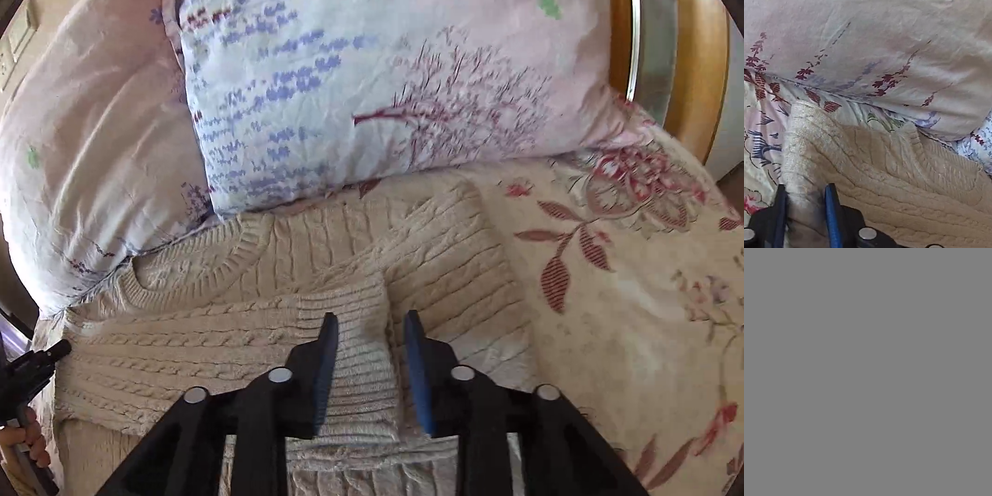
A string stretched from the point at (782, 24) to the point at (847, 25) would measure 0.04 metres.
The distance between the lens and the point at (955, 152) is 0.34 metres.
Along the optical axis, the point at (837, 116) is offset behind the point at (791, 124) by 0.06 metres.
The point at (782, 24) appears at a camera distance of 0.12 metres.
